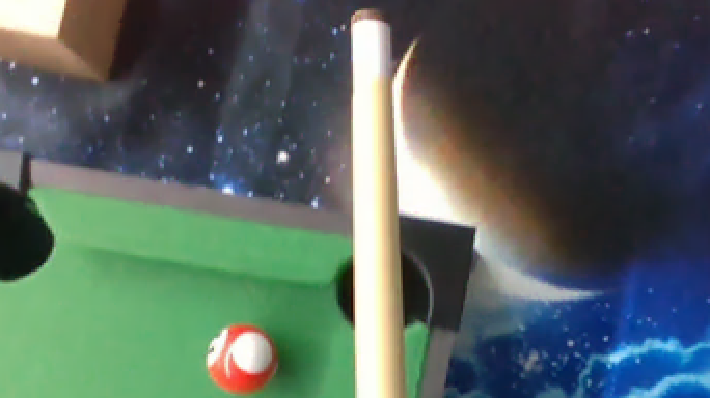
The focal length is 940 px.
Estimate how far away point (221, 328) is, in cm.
35.1
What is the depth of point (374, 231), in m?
0.190
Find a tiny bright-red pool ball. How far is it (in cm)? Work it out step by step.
Pixel: (241, 351)
Edges: (208, 359), (277, 359)
Size in pixels = 277 − 208 = 69 px
Real size ≈ 2.4 cm
Distance from the camera = focal length × real size / size in pixels = 940 × 2.4 / 69 = 32.7 cm
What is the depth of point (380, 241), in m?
0.189
